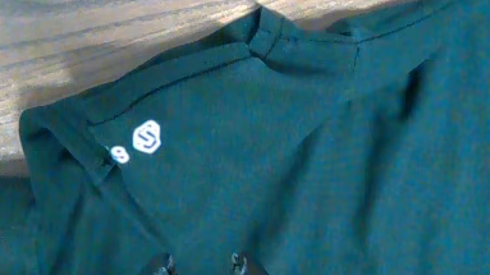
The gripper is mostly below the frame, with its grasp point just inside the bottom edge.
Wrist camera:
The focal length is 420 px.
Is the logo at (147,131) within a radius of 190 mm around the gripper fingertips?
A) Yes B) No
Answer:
A
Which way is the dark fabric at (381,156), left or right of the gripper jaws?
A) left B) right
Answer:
B
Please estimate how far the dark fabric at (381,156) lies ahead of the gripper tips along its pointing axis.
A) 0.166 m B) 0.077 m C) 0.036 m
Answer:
A
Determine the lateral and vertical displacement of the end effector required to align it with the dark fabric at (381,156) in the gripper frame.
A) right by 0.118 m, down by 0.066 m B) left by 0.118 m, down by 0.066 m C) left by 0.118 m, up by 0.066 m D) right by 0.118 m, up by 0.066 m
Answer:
A
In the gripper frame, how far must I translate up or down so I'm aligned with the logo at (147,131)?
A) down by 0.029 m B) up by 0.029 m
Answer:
A
